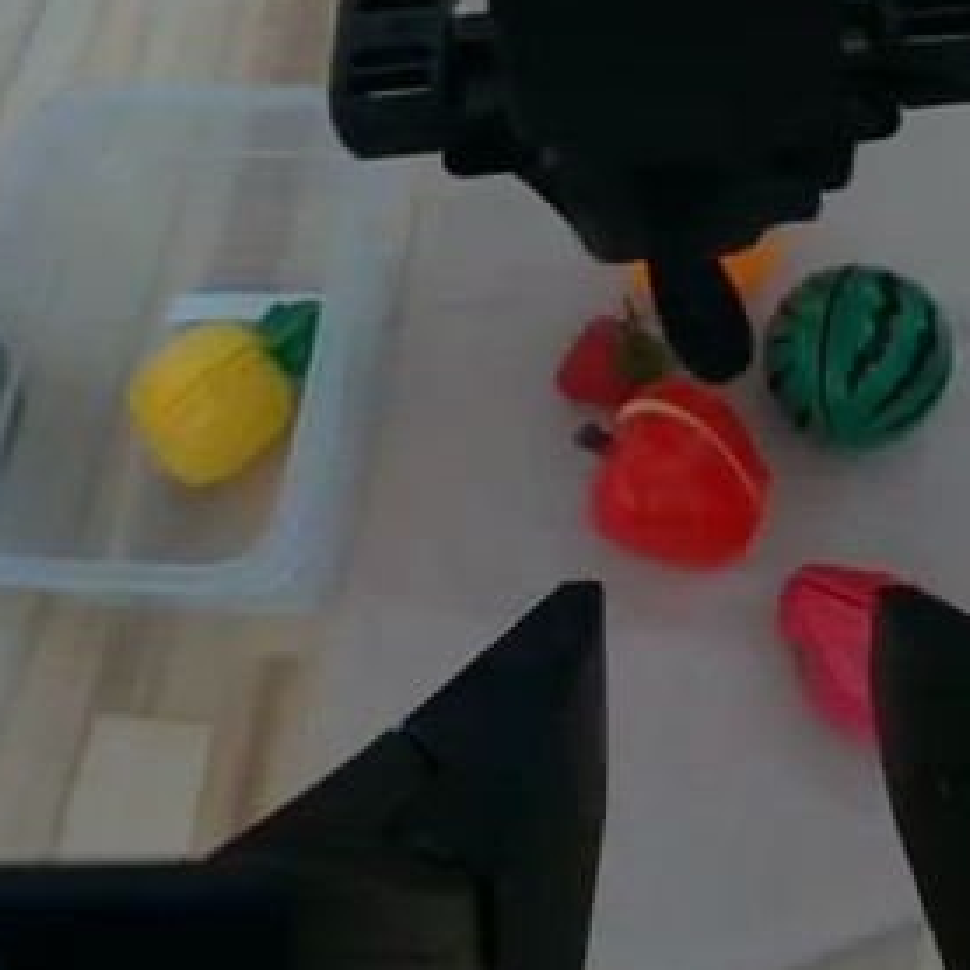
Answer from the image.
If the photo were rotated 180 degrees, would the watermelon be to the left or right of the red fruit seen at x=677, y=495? left
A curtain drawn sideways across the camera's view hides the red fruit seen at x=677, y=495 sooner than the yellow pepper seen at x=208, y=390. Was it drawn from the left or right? right
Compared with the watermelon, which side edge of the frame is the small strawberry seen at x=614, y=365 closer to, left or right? left
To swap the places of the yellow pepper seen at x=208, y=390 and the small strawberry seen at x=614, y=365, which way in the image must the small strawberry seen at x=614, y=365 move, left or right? left
